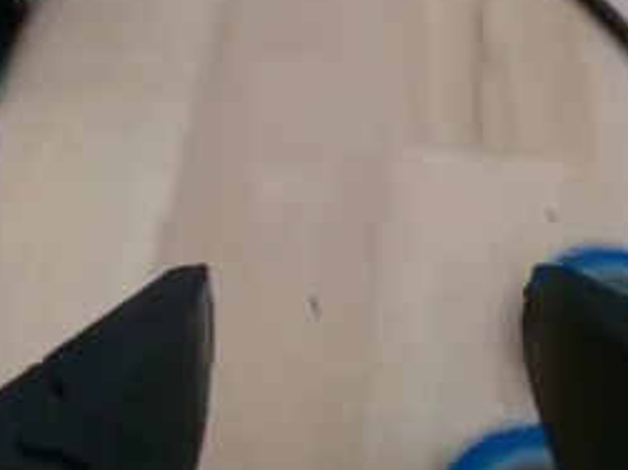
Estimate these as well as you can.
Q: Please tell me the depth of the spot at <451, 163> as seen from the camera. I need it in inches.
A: 7.4 in
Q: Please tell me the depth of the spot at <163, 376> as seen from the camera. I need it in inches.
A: 3.2 in
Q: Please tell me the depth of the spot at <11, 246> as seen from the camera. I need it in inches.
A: 6.8 in
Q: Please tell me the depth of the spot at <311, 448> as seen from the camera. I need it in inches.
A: 6.3 in
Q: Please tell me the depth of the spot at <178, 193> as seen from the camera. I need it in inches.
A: 7.1 in
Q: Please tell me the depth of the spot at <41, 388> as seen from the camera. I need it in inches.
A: 2.8 in
